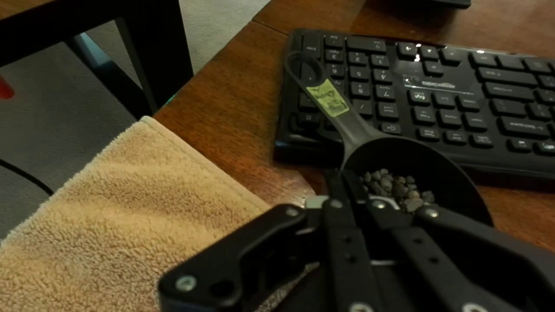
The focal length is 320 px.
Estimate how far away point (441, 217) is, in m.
0.117
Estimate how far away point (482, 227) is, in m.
0.112
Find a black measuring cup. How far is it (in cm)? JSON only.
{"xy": [376, 150], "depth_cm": 18.5}
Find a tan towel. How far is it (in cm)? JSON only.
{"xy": [151, 203], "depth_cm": 19.7}
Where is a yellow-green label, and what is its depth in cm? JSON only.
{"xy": [324, 92], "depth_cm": 20.6}
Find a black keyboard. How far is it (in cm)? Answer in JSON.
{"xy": [459, 98], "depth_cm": 24.2}
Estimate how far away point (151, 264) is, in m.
0.176
